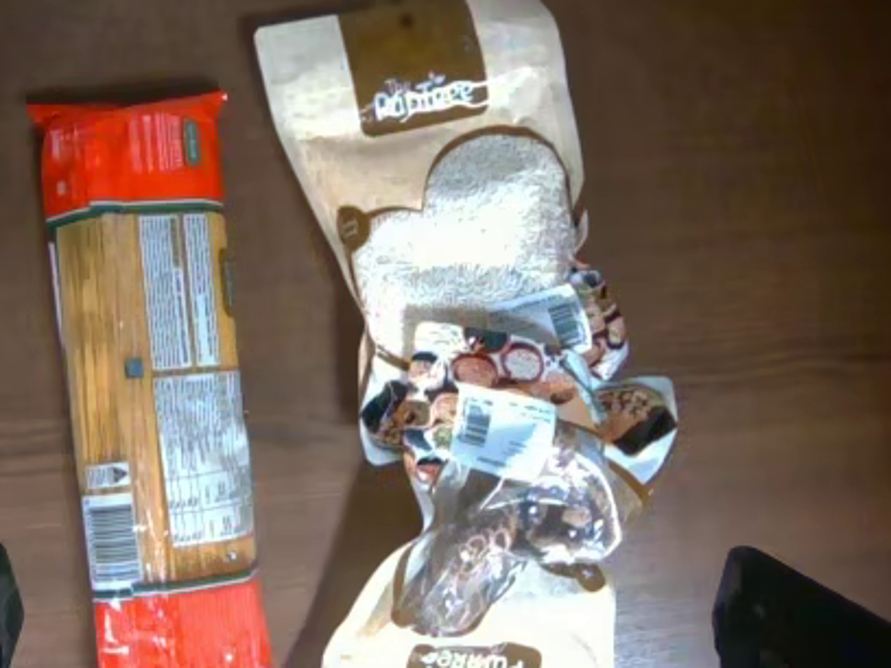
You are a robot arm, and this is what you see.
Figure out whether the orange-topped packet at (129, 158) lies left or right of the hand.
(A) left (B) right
(A) left
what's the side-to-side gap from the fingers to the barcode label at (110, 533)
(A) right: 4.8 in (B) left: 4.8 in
(B) left: 4.8 in
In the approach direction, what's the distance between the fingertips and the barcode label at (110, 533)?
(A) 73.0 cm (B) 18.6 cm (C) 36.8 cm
(B) 18.6 cm
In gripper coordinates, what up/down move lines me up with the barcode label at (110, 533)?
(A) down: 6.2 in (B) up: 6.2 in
(A) down: 6.2 in
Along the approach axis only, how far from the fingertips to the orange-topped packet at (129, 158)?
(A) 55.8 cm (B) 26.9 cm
(B) 26.9 cm
